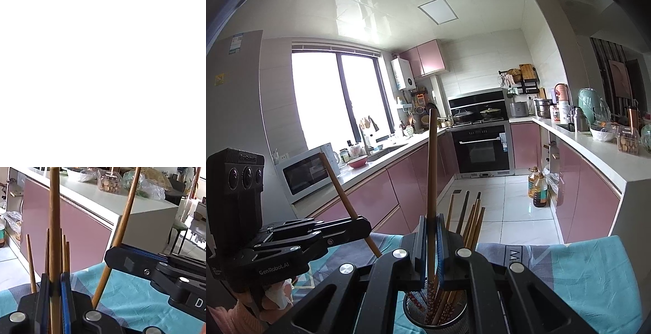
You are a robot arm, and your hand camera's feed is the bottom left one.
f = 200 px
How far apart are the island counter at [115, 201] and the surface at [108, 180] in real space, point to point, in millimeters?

184

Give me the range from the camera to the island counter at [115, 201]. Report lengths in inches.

33.0

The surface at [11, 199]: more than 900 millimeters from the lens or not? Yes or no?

yes

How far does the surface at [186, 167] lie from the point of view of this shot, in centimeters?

526.6

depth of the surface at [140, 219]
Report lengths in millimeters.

843

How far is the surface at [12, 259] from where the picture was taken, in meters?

1.483

